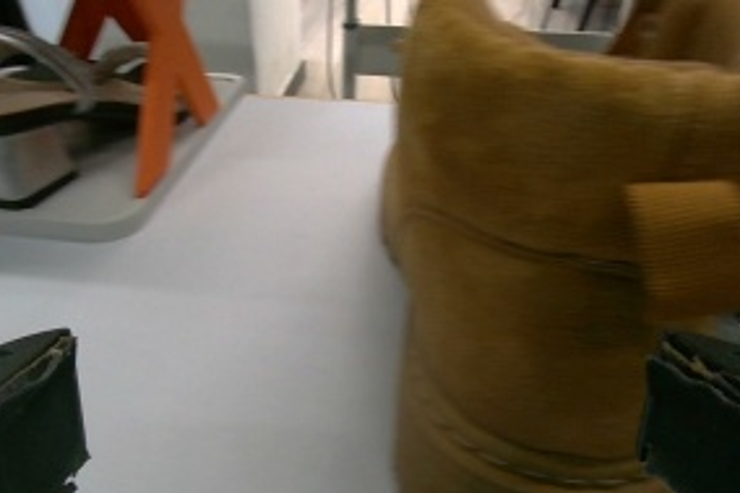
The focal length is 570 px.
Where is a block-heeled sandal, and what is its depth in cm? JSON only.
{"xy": [3, 121], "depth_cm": 29.7}
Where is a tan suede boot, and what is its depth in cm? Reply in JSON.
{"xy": [592, 173], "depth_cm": 10.8}
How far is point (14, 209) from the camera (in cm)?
32.0
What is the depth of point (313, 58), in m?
2.414
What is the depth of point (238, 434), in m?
0.214
